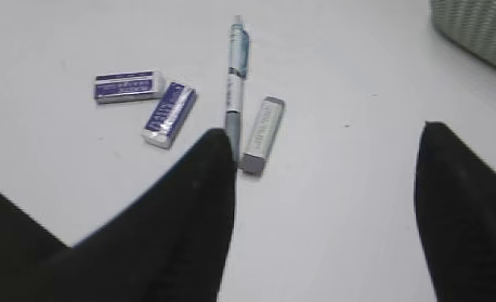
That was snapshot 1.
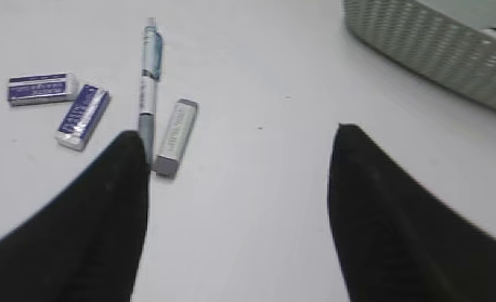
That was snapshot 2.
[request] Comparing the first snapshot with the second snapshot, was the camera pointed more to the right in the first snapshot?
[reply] no
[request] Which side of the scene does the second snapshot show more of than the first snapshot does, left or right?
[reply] right
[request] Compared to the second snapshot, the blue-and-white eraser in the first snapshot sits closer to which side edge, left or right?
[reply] right
